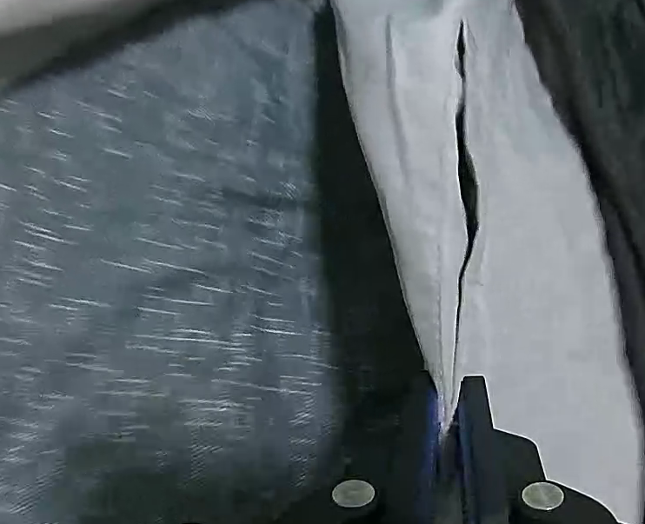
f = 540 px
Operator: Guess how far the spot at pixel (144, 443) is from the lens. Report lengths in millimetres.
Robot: 170 mm.
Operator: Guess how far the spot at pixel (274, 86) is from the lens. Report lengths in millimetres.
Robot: 251 mm.
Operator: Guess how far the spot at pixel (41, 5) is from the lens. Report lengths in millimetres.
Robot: 193 mm.
